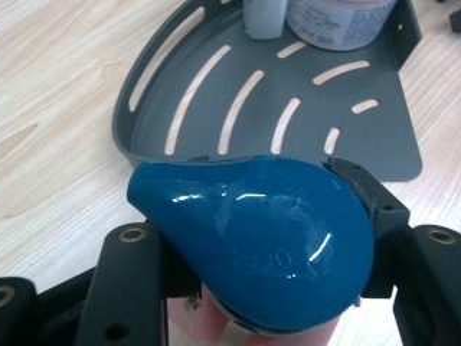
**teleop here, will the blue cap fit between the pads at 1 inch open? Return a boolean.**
false

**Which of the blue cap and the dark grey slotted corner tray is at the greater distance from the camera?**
the dark grey slotted corner tray

